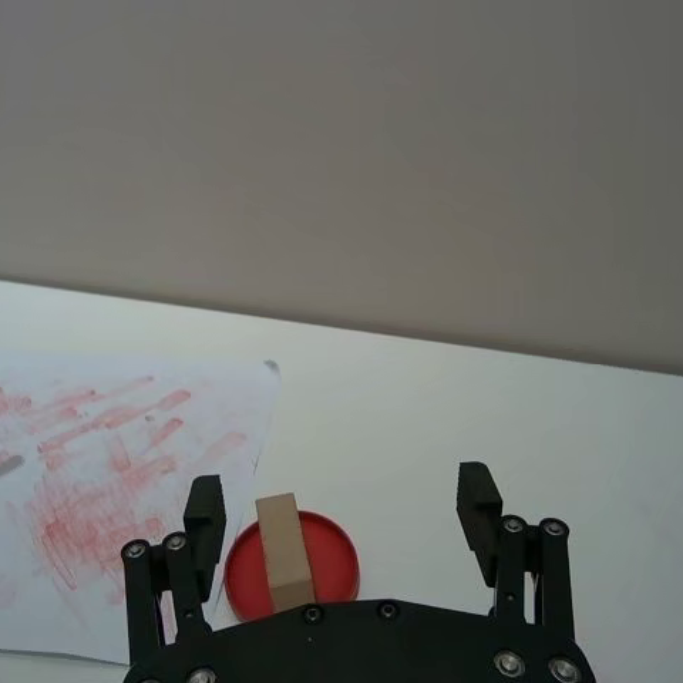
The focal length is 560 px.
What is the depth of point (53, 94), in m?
0.39
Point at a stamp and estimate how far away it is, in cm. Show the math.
Position in the image: (281, 547)
Endpoints: (264, 556), (305, 549)
Apparent size = √((305 − 264)² + (556 − 549)²) = 42 px
Physical size ≈ 1.7 cm
Distance from the camera = focal length × physical size / apparent size = 560 × 1.7 / 42 = 22.7 cm
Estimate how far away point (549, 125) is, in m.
0.31
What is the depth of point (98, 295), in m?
0.45
